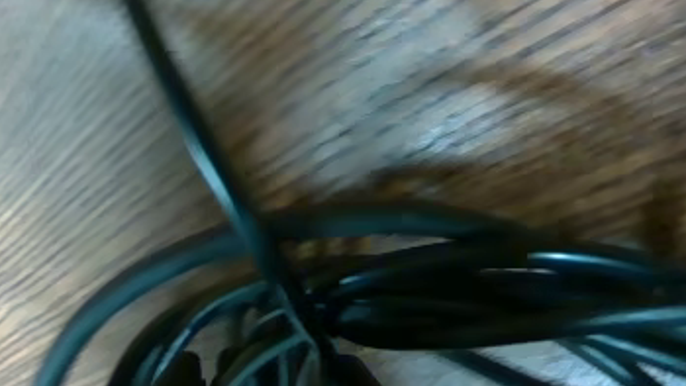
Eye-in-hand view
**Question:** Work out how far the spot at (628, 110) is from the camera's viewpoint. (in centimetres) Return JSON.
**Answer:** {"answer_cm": 8.6}

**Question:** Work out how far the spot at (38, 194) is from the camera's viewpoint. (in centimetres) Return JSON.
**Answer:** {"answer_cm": 16.5}

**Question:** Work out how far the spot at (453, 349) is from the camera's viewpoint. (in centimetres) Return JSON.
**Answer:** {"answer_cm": 10.4}

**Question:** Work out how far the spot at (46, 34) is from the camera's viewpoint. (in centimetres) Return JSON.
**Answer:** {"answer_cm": 13.6}

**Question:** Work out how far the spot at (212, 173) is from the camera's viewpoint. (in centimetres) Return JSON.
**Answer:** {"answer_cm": 12.5}

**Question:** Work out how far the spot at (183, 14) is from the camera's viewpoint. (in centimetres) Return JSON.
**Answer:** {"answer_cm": 11.5}

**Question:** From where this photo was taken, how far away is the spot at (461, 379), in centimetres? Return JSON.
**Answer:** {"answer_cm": 11.9}

